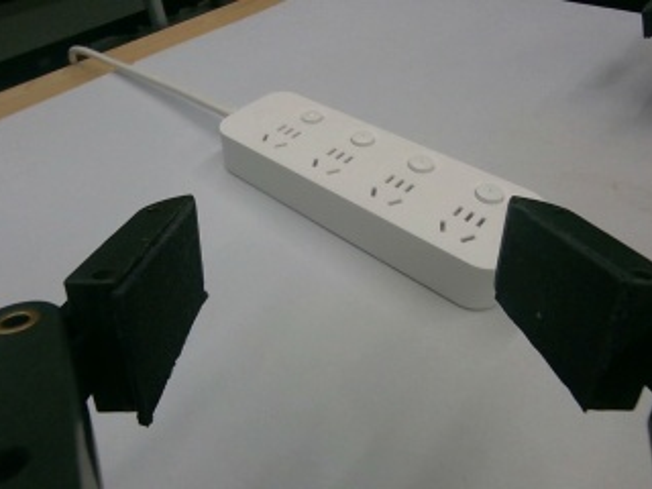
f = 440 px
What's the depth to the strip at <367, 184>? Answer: 24.7 cm
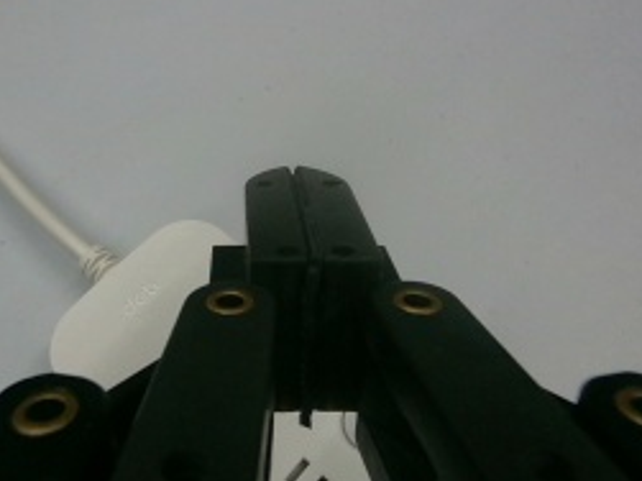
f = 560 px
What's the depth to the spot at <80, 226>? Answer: 21.3 cm
